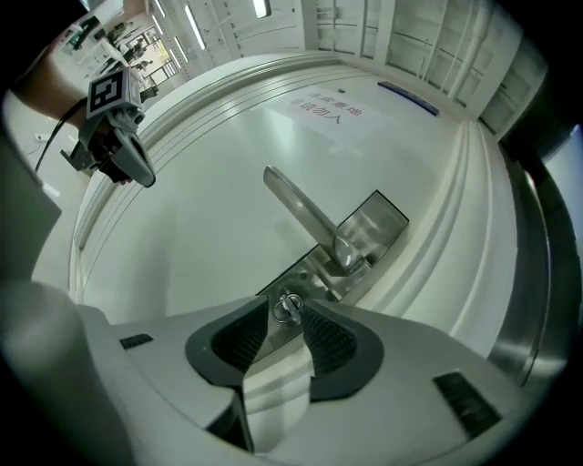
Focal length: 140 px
lens-to-brushed steel lock plate located at (375, 223) distance	0.17 m
the surface at (260, 227)/the surface at (311, 274) closer to camera	the surface at (311, 274)
the surface at (254, 234) or the polished lever handle located at (305, 217) in front	the polished lever handle located at (305, 217)
camera-to-surface at (358, 233) distance	0.17 m
depth to the surface at (279, 254)	0.18 m
the surface at (230, 170) distance from viewpoint	0.24 m
the polished lever handle located at (305, 217) to the surface at (358, 233) dist	0.09 m
